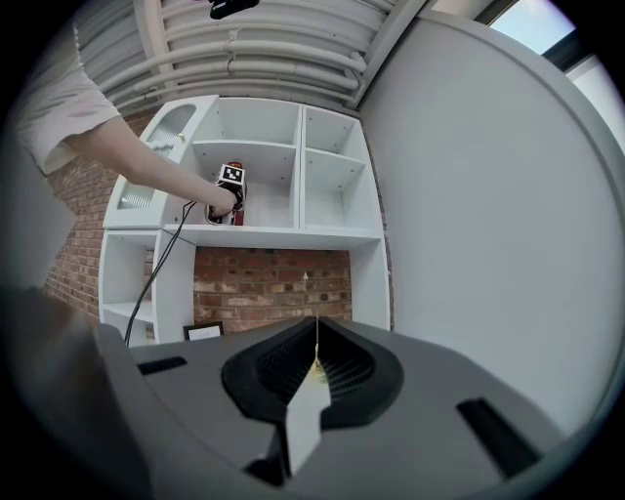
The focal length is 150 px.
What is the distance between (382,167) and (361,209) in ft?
1.882

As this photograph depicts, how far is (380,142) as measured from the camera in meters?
0.888

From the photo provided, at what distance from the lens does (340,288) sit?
74.0cm

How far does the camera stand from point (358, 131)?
59.3 cm

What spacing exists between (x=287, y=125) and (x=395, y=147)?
667 mm

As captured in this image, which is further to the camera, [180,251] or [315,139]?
[315,139]

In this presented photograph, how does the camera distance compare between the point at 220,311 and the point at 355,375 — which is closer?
the point at 355,375

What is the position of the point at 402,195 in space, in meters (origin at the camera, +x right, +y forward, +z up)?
(0.505, 0.751, 0.298)

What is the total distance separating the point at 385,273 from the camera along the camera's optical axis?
1.580 ft

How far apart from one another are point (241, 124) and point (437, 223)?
3.517ft

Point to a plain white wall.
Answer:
(487, 215)

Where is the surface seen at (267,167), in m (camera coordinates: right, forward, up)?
(-0.198, 0.549, 0.330)

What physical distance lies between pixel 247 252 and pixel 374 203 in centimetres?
58.0

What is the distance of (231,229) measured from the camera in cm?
36.9

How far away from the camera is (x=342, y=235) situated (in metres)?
0.453

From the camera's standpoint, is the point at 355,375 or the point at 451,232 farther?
the point at 451,232

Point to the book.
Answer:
(237,213)

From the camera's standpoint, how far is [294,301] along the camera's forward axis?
2.183 feet

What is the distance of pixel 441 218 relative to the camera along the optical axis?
1.773 feet
